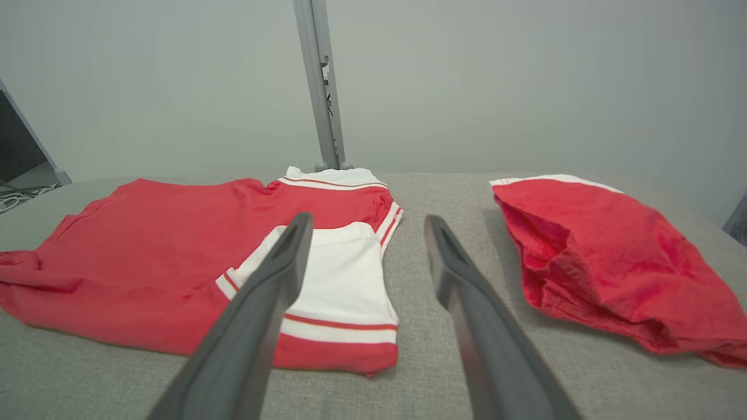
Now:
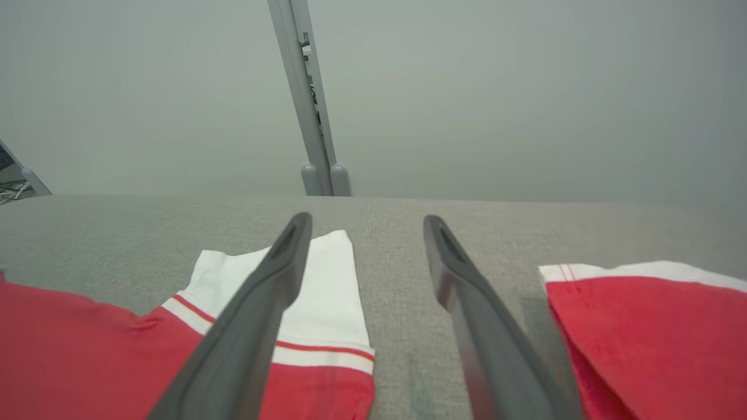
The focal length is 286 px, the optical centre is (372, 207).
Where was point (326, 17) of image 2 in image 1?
[343, 46]
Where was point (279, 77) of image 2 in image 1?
[303, 91]
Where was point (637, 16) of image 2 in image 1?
[572, 47]
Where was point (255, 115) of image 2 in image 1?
[280, 122]
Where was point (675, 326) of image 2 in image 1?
[561, 197]
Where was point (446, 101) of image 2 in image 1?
[434, 111]
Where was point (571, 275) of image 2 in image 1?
[508, 184]
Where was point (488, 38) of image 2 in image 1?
[465, 63]
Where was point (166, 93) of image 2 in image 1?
[205, 104]
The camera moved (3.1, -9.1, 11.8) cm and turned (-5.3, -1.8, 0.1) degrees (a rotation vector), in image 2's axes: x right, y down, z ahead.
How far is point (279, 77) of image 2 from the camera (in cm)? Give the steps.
Match in image 1: (303, 91)
Lens distortion: small
Without the rotation = (303, 91) rotated by (5.3, 1.8, -0.1) degrees = (309, 60)
Parallax in x = 309 - 279 = 30 px
Pixels from centre = 309 - 372 = -63 px
Depth = (focal length · move right - pixels from centre · move ahead) / parallax = (286 · 3.1 - (-63) · 11.8) / 30 = (886.6 - (-743.4)) / 30 = 1630 / 30 = 54.3 cm
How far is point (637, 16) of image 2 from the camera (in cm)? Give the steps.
Match in image 1: (572, 47)
Lens distortion: too large to triangulate
Depth by eye ≈ 38.2 cm
